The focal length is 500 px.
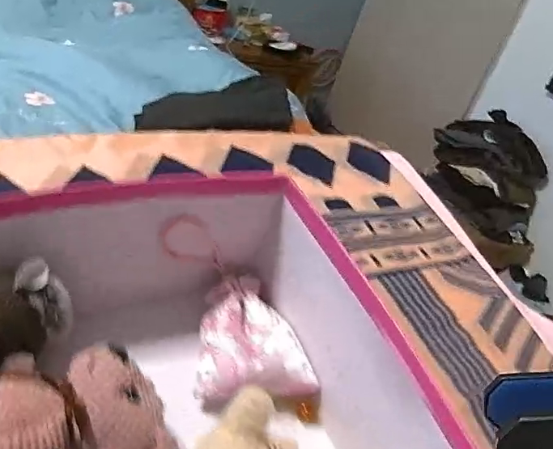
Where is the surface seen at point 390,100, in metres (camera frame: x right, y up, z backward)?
(0.492, 0.580, -2.192)

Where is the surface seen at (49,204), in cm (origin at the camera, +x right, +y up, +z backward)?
(-12.7, 1.8, -26.2)

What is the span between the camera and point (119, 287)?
1.063 ft

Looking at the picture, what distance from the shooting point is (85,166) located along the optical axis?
45.6 cm

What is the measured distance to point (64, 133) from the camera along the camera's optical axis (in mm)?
798

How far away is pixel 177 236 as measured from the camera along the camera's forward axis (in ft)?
1.050

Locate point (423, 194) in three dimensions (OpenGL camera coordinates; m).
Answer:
(0.178, 0.041, -0.598)

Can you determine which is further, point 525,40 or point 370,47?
point 370,47

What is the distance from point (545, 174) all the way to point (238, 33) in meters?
1.346

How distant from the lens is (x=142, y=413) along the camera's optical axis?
0.229 m

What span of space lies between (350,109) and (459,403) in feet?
7.289

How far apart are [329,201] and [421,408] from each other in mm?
318

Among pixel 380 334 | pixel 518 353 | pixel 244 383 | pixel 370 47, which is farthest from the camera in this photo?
pixel 370 47

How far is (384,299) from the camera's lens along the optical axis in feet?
1.374

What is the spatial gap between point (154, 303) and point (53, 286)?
0.313 ft

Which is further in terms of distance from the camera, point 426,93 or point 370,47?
point 370,47

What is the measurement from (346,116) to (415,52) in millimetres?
533

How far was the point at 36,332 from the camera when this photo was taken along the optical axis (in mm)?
250

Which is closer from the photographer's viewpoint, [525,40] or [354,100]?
[525,40]

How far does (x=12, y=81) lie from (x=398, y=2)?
5.773ft

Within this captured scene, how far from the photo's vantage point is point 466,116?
182.8 cm

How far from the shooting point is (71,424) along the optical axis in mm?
216

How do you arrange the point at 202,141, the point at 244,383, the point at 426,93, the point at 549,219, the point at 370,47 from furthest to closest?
the point at 370,47 > the point at 426,93 > the point at 549,219 > the point at 202,141 > the point at 244,383
